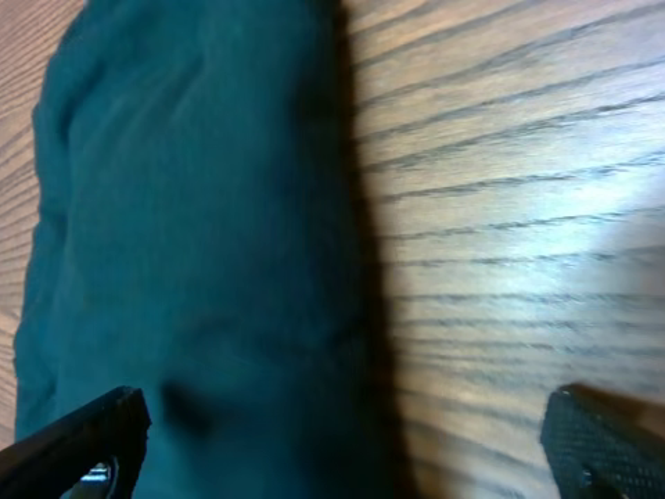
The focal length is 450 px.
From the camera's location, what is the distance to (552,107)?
0.097m

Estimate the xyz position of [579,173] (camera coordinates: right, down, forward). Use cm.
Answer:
(5.3, -1.6, 9.4)

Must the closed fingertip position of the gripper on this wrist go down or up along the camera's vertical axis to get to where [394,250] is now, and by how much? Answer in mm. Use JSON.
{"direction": "up", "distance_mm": 34}

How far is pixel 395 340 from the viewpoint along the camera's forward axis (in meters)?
0.121

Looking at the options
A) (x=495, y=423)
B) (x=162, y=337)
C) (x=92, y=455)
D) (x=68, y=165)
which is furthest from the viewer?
(x=68, y=165)

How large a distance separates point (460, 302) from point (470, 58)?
2.36 inches

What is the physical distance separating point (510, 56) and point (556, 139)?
23mm

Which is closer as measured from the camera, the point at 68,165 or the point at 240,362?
the point at 240,362

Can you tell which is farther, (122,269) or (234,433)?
(122,269)

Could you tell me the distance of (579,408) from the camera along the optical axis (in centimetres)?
8.1

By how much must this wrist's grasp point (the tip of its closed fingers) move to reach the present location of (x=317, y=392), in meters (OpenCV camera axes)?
(-0.006, 0.001, 0.017)

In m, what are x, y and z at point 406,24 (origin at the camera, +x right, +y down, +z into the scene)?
(0.020, -0.060, 0.119)

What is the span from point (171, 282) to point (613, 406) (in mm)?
113

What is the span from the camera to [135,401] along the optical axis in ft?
0.303

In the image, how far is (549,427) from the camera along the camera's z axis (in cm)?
9.3

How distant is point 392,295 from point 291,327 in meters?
0.029

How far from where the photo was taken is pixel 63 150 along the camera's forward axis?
7.55 inches

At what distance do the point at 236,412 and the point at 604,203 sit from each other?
0.099m

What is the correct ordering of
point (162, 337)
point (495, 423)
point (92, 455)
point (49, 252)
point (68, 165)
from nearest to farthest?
1. point (92, 455)
2. point (495, 423)
3. point (162, 337)
4. point (68, 165)
5. point (49, 252)

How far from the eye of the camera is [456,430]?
111 mm

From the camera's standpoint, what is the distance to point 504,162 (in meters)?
0.104

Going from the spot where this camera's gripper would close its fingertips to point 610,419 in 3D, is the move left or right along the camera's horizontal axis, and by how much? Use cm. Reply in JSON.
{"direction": "right", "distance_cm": 4.5}

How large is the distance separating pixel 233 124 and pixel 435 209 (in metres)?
0.058

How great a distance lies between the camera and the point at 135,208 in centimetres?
14.1

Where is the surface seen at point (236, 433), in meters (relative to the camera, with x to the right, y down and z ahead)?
(-0.024, 0.046, 0.114)

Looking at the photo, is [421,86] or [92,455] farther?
[421,86]

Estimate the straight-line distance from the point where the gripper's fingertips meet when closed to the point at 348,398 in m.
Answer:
0.020
